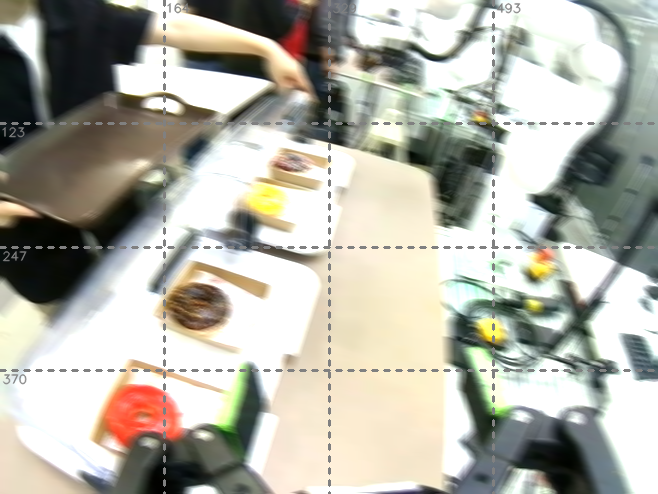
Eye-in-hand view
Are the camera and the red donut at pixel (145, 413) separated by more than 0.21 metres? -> Yes
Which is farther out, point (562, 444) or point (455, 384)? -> Point (455, 384)
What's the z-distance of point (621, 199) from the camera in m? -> 2.685 metres
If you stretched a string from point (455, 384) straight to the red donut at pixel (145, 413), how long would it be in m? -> 0.594 metres
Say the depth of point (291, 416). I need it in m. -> 0.455 metres
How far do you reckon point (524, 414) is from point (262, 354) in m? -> 0.454 metres
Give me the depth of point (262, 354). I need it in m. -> 0.510 metres
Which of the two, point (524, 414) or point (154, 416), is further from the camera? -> Point (154, 416)
